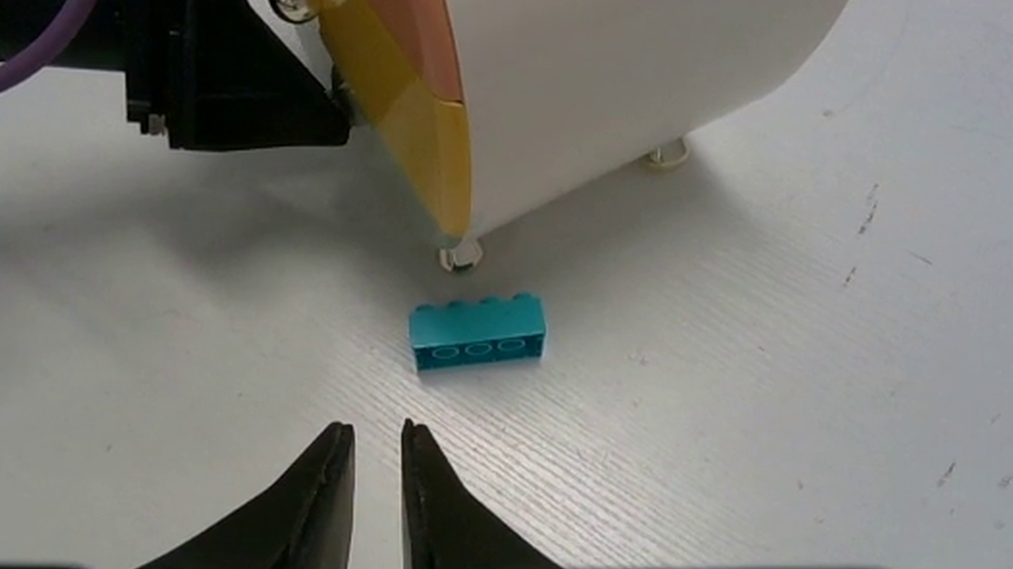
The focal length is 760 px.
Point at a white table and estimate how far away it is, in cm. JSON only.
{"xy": [795, 425], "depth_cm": 35.5}
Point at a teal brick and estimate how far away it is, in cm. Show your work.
Location: (477, 334)
Endpoints: (409, 339), (545, 325)
Span in pixels = sqrt((545 - 409)^2 + (339 - 325)^2) = 137 px
Real span: about 6.4 cm
Depth = focal length * real span / span in pixels = 760 * 6.4 / 137 = 35.5 cm
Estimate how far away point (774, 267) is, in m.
0.385
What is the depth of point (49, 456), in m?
0.387
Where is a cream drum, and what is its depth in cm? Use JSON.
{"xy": [660, 39], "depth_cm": 24.6}
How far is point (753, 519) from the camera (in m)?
0.342
